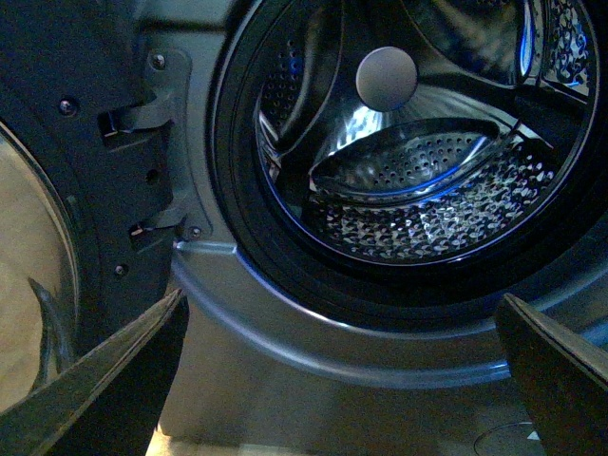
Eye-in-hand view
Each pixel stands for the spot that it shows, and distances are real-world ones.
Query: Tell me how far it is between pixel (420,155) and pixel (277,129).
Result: 0.285 meters.
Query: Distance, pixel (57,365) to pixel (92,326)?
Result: 0.086 meters.
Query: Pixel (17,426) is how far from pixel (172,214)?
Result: 0.266 meters.
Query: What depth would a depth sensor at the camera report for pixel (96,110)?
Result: 0.225 meters.
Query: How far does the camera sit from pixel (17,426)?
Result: 0.057 meters.
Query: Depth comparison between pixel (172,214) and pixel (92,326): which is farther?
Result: Pixel (172,214).
